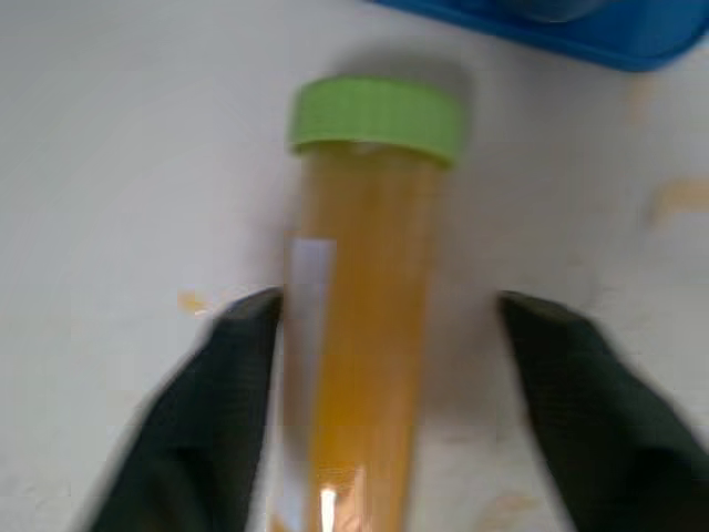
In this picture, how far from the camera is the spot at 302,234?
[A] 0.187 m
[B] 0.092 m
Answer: [B]
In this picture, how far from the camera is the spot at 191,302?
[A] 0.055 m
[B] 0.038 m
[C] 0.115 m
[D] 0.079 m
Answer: [C]
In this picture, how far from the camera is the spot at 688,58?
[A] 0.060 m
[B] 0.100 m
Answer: [B]
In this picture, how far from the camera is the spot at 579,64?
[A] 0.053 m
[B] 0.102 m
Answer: [B]
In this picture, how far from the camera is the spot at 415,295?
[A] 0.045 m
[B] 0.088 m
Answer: [B]
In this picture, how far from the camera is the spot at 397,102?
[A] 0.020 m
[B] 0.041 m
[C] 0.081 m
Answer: [C]
